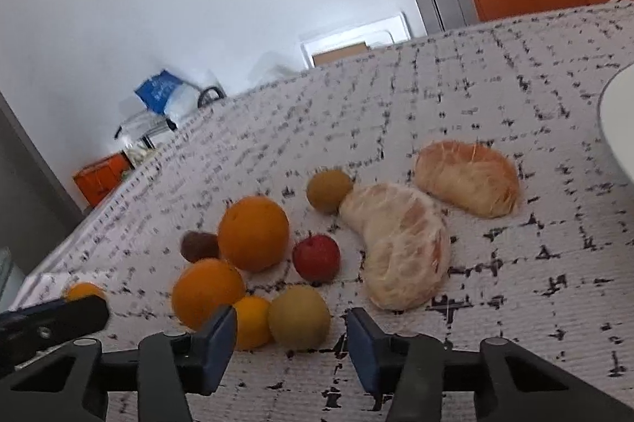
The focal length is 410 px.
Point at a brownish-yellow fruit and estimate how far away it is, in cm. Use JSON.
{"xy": [328, 187], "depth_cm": 23.9}
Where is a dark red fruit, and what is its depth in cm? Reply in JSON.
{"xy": [316, 256], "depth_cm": 19.7}
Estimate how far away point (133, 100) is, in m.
2.118
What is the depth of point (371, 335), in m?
0.103
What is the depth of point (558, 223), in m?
0.161
